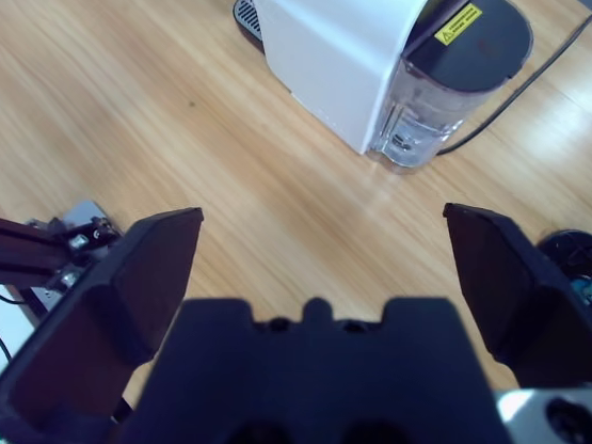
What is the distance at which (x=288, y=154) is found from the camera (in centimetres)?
39.9

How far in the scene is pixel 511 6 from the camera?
0.23 metres

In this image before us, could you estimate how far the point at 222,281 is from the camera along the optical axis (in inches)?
14.41

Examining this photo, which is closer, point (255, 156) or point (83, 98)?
point (255, 156)

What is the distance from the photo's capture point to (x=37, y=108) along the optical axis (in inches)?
17.12

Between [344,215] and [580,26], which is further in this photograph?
[580,26]

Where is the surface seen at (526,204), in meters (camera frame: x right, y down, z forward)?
(0.281, -0.022, 0.365)

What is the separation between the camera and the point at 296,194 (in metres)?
0.39

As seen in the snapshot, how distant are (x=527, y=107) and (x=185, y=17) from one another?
1.581ft

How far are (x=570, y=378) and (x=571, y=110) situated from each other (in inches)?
19.13

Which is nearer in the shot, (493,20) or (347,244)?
(493,20)

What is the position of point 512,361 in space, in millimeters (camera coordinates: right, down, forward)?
(57, 37, 78)

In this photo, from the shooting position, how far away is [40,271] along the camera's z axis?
311 mm

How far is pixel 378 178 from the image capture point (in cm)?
38.4

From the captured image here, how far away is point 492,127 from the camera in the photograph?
391 mm

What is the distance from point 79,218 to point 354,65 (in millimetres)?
345

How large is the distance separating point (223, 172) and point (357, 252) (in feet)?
0.62

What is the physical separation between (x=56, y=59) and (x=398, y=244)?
519mm

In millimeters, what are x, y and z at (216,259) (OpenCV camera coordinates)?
(-92, 44, 373)

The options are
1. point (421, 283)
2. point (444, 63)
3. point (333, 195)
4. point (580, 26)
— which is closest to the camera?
point (444, 63)

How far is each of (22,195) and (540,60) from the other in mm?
694

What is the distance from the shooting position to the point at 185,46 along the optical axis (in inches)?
17.55

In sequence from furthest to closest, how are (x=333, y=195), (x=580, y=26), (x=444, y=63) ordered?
(x=580, y=26)
(x=333, y=195)
(x=444, y=63)
